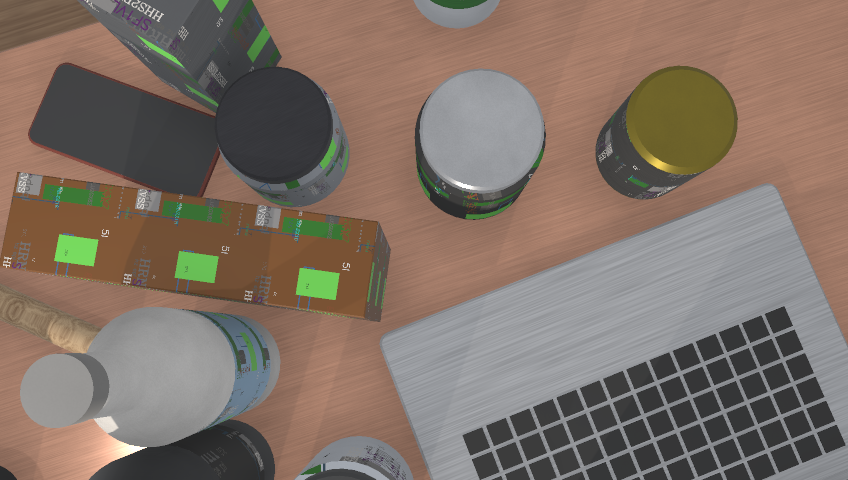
Query: How far into the scene is the box at pixel (197, 246), counting from the camera in centimeters?
Result: 48.2 cm
Query: Say the depth of the spot at (44, 33). Give it in centimeters.
Result: 148.9 cm
Query: Please tell me the depth of the jar at pixel (478, 143) as seen from the camera. Give it in centimeters.
Result: 53.3 cm
Query: distance from the box at pixel (197, 246) to the can at pixel (666, 132) in centimeters?
Result: 30.7 cm
Query: Please tell me the depth of the can at pixel (666, 132) as seen from the camera. Give it in centimeters.
Result: 54.3 cm
Query: How far does the bottle at pixel (156, 376) lie from the point of view of this shot in centimeters?
Result: 40.6 cm
Query: The spot at (651, 67) — depth in centimeters?
Result: 66.1 cm
Query: The spot at (261, 103) or the spot at (189, 464), which one's closer?
Result: the spot at (189, 464)
